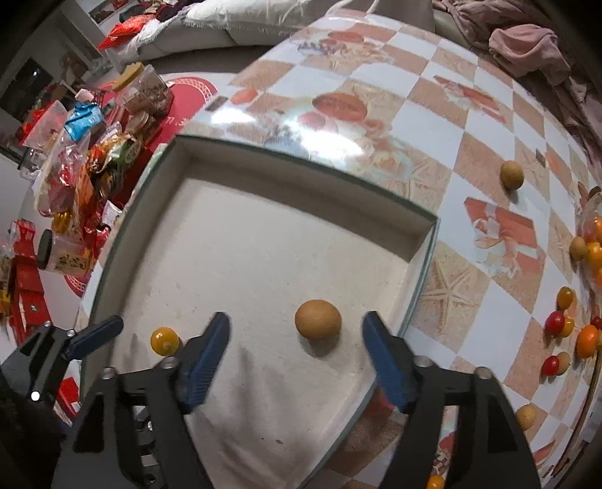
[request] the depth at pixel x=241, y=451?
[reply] Around 127 mm.
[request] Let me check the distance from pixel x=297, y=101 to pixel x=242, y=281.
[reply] Around 173 mm.
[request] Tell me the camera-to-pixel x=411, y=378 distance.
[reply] Around 68 mm.
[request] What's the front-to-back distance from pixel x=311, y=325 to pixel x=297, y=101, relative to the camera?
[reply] Around 66 mm.
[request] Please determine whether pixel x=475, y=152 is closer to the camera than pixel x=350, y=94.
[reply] Yes.
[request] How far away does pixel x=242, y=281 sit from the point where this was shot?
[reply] Around 154 mm.
